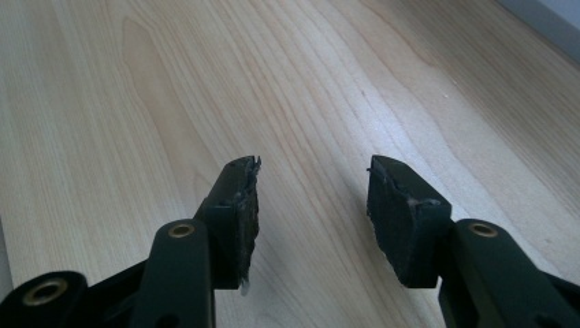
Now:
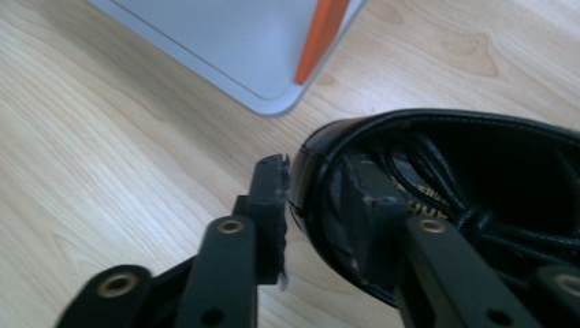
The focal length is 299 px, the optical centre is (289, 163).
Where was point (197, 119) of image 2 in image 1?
[497, 79]
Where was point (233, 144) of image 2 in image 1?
[560, 133]
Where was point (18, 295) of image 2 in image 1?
[113, 240]
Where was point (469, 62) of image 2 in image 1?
out of view
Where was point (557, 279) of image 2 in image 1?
on the gripper
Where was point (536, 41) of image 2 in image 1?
out of view
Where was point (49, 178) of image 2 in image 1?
[221, 96]
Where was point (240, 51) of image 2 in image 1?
out of view
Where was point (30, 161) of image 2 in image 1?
[204, 68]
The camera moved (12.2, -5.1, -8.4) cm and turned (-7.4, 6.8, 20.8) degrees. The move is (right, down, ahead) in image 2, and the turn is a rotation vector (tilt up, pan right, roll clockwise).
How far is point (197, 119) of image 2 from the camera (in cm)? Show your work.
Match in image 1: (497, 79)
Lens distortion: small
With the camera's turn undone = (497, 79) rotated by (7.4, -6.8, -20.8) degrees = (411, -20)
Disparity in x = 411 - 197 = 214 px
Pixels from centre = 411 - 289 = 122 px
Depth = (focal length * move right - pixels from centre * move ahead) / disparity = (299 * 12.2 - 122 * (-8.4)) / 214 = (3647.8 - (-1024.8)) / 214 = 4672.6 / 214 = 21.8 cm
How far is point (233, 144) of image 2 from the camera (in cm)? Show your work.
Match in image 1: (560, 133)
Lens distortion: small
With the camera's turn undone = (560, 133) rotated by (7.4, -6.8, -20.8) degrees = (478, 14)
Disparity in x = 478 - 233 = 245 px
Pixels from centre = 478 - 289 = 189 px
Depth = (focal length * move right - pixels from centre * move ahead) / disparity = (299 * 12.2 - 189 * (-8.4)) / 245 = (3647.8 - (-1587.6)) / 245 = 5235.4 / 245 = 21.4 cm
